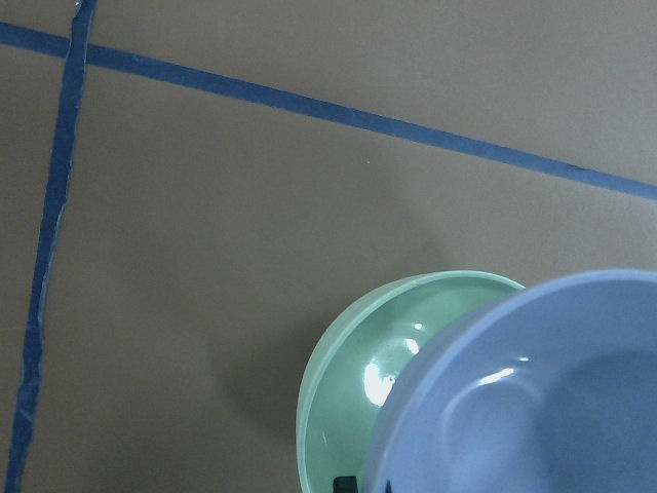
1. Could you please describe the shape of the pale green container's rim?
The visible part of its rim is curved, as on a round bowl or cup.
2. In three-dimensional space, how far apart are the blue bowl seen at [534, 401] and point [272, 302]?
Somewhere around 13.2cm.
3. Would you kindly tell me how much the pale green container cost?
Sorry, I can't tell from the photo.
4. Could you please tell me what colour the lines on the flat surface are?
They are blue.
